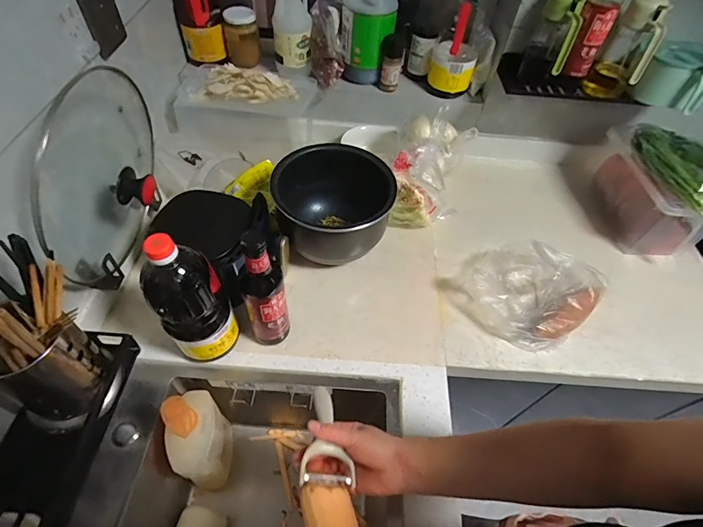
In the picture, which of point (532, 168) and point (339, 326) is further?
point (532, 168)

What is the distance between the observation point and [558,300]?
68.6 cm

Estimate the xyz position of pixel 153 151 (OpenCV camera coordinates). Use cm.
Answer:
(-37.5, -21.1, 73.1)

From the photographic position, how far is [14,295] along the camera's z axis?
1.395ft

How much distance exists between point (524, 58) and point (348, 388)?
2.500ft

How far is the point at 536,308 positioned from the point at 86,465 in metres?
0.73

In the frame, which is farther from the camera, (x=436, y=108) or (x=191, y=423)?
(x=436, y=108)

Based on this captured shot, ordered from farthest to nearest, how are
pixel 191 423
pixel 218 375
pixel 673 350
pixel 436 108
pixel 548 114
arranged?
pixel 436 108 → pixel 548 114 → pixel 673 350 → pixel 218 375 → pixel 191 423

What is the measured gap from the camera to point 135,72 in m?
0.70

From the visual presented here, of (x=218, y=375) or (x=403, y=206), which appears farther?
(x=403, y=206)

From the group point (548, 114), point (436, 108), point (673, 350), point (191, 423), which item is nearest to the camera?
point (191, 423)

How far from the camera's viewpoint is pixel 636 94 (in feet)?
2.50

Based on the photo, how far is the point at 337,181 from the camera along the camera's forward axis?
77.1cm

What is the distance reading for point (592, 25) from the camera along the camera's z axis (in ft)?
2.28

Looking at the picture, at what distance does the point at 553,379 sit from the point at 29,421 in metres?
0.79

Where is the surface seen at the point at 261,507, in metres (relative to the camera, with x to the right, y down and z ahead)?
(-0.167, 0.457, 0.722)

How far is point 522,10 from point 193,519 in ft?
3.49

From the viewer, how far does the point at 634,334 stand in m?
0.72

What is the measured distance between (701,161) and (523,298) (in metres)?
0.42

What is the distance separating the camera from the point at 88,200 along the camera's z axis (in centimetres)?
62.1

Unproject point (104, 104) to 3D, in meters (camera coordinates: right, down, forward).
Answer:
(-0.398, -0.256, 0.623)

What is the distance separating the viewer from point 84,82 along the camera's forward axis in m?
0.59

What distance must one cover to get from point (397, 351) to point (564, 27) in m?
0.67
